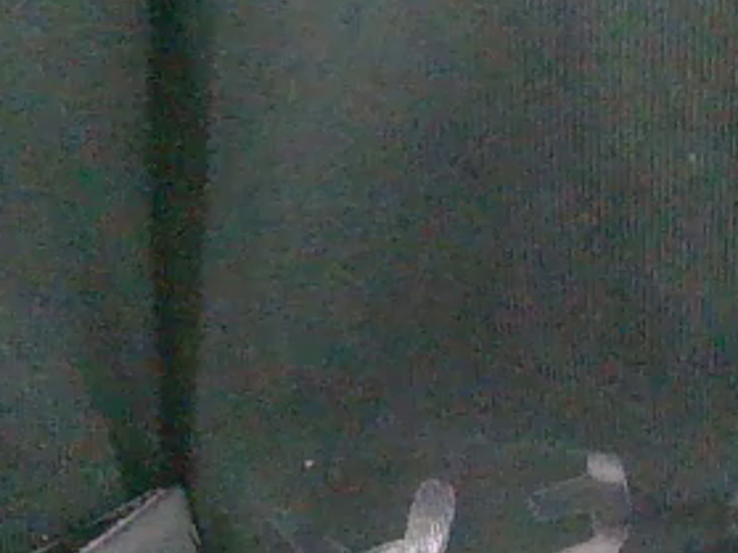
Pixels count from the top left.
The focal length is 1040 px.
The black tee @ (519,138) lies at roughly 4.9 inches from the camera.
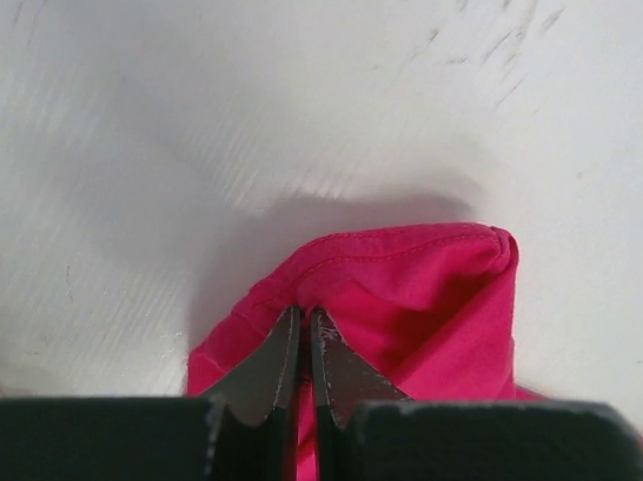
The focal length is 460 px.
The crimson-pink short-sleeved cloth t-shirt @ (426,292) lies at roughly 6.4 inches from the camera.
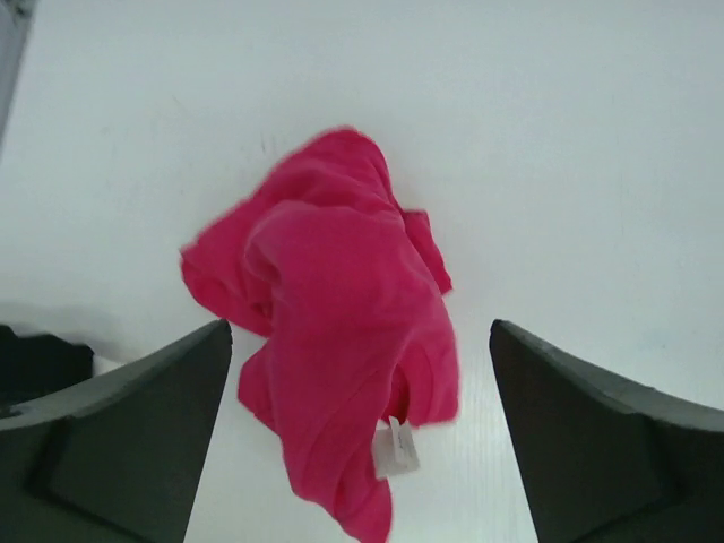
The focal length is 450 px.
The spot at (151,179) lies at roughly 16.5 inches from the camera.
